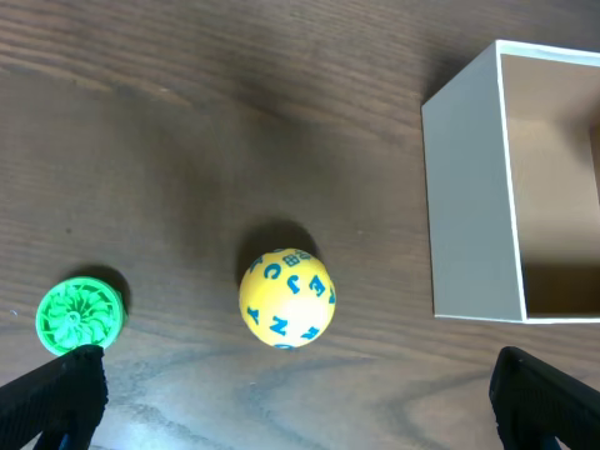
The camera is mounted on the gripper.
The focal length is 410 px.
**Would moving the gripper rightward in the image take it from the yellow ball at pixel (285, 285) toward the green disc at pixel (80, 319)?
[1] yes
[2] no**
[2] no

**If the green disc at pixel (80, 319) slid straight toward the gripper, which way would it move across this image, right or left?
[1] left
[2] right**
[2] right

